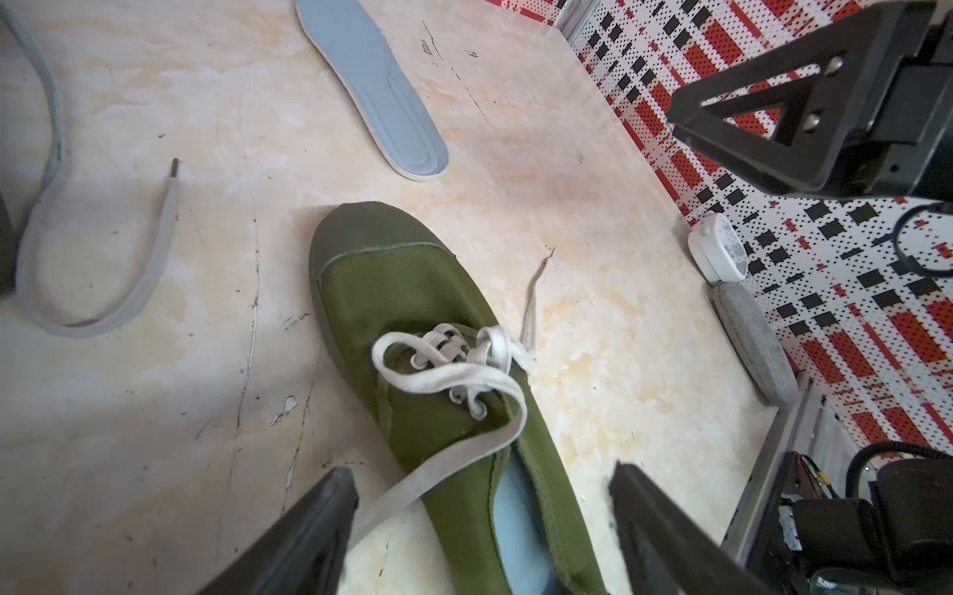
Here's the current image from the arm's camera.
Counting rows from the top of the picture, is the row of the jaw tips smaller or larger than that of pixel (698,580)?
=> smaller
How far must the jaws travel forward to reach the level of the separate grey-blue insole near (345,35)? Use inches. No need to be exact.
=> 13 inches
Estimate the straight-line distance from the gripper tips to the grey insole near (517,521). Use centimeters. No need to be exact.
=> 10 centimeters
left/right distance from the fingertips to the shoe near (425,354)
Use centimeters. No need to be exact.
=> 3 centimeters to the left
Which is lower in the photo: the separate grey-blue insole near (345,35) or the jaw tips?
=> the jaw tips
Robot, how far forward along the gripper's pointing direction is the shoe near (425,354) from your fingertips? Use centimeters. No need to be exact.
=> 7 centimeters
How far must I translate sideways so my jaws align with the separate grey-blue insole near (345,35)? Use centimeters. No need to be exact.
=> 13 centimeters to the left
